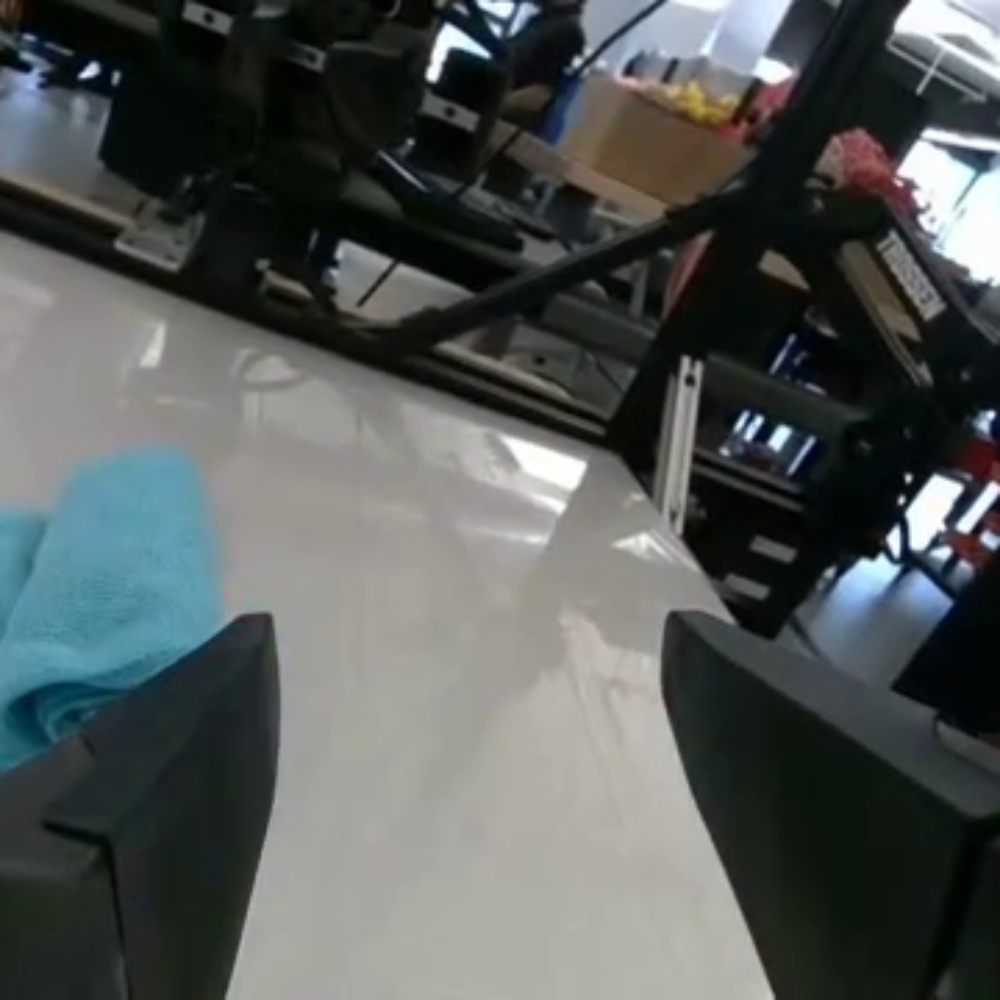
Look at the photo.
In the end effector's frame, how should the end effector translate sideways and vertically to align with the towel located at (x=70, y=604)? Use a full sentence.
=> The sideways and vertical offset from the gripper's axis to the towel located at (x=70, y=604) is 10.8 cm left and 6.8 cm down.
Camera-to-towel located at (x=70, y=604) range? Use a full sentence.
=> The range from the camera to the towel located at (x=70, y=604) is 27.8 cm.
